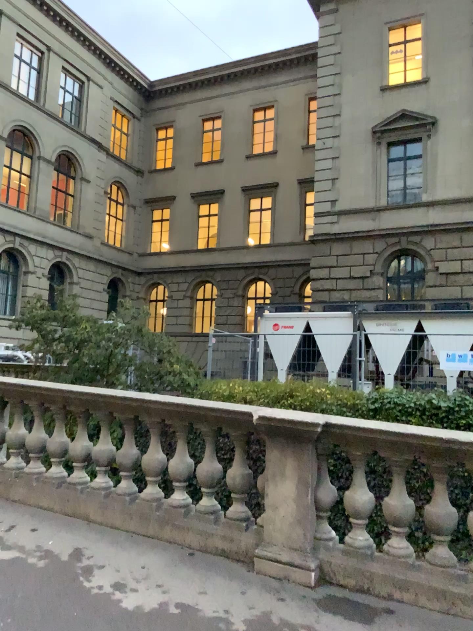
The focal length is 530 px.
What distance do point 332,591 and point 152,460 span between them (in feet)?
5.38

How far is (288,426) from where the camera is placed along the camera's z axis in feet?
11.7

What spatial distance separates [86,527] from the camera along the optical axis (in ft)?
13.3

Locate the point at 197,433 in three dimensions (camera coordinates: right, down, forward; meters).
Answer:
(-0.30, 0.97, 4.09)

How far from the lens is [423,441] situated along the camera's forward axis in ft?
10.7

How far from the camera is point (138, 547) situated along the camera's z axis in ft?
12.3

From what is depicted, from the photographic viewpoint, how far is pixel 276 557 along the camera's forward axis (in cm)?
348

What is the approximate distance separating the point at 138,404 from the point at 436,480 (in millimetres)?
2265

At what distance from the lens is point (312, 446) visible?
11.8 ft

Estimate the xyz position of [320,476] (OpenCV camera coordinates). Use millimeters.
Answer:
(579, 1141, 3590)

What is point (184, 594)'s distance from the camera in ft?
10.3

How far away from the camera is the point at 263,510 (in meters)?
3.62

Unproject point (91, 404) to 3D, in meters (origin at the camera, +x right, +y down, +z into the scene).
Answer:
(-1.23, 0.81, 4.47)

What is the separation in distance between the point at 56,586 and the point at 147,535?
94 centimetres

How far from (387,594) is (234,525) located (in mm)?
1118

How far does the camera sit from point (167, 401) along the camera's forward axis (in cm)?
412
